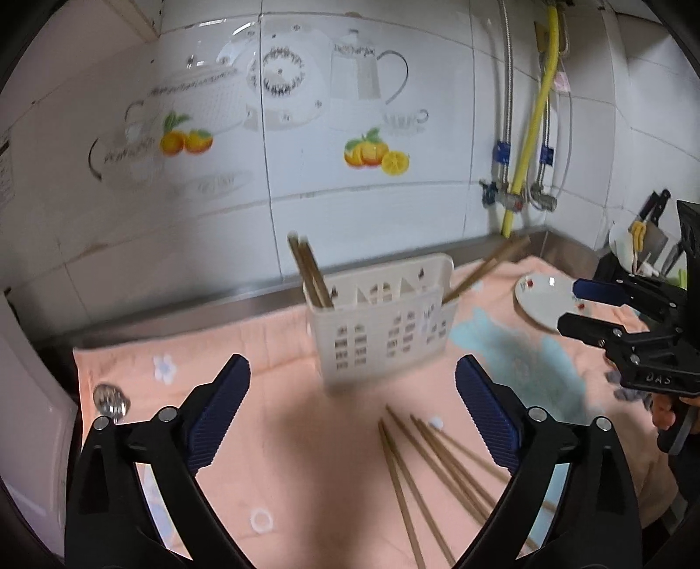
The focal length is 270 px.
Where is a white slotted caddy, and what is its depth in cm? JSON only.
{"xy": [385, 324], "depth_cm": 29.1}
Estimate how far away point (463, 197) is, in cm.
42.5
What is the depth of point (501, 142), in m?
0.362
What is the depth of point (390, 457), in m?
0.253
